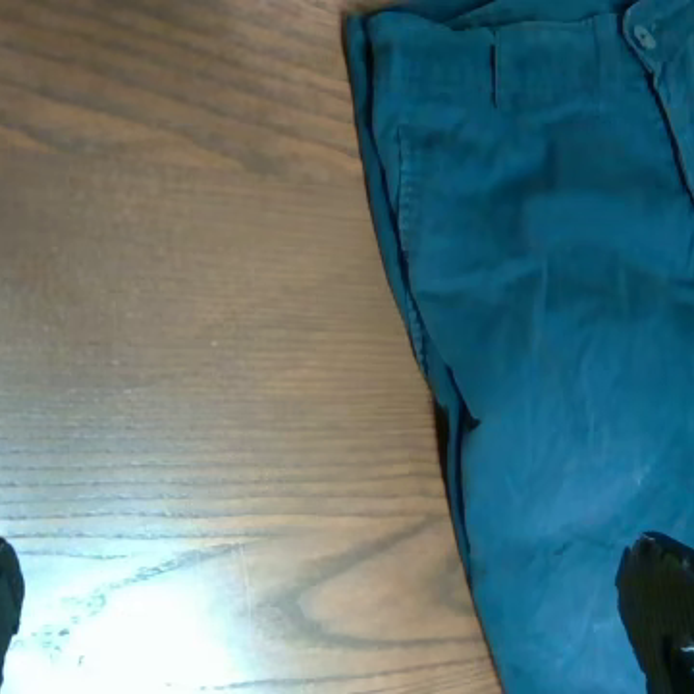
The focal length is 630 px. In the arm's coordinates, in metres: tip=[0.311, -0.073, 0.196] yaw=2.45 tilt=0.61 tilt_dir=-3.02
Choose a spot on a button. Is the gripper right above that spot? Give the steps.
Button: at (644, 35)
Where the gripper would land: (117, 407)
Error right in the picture ≈ 0.297 m
Error up in the picture ≈ 0.216 m
Picture right, in the arm's axes = (cos(yaw), sin(yaw)) = (cos(2.45), sin(2.45)) = (-0.770, 0.638)
Picture up, in the arm's axes = (-sin(yaw), cos(yaw)) = (-0.638, -0.770)
Move = error right × picture right + error up × picture up = 0.297 × (-0.770, 0.638) + 0.216 × (-0.638, -0.770) = (-0.366, 0.023) m
Goal = tip + move = (0.311, -0.073) + (-0.366, 0.023) = (-0.055, -0.050) m
Length of the move = √((-0.366)² + 0.023²) = 0.367 m
Lined up (within 0.02 m)? 0.367 ≥ 0.02, so no
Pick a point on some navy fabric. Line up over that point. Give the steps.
Navy fabric: at (648, 162)
Where the gripper would land: (117, 407)
Error right in the picture ≈ 0.305 m
Error up in the picture ≈ 0.142 m
Picture right, in the arm's axes = (cos(yaw), sin(yaw)) = (cos(2.45), sin(2.45)) = (-0.770, 0.638)
Picture up, in the arm's axes = (-sin(yaw), cos(yaw)) = (-0.638, -0.770)
Move = error right × picture right + error up × picture up = 0.305 × (-0.770, 0.638) + 0.142 × (-0.638, -0.770) = (-0.325, 0.085) m
Goal = tip + move = (0.311, -0.073) + (-0.325, 0.085) = (-0.014, 0.012) m
Length of the move = √((-0.325)² + 0.085²) = 0.336 m
Already lined up (within 0.02 m)? 0.336 ≥ 0.02, so no
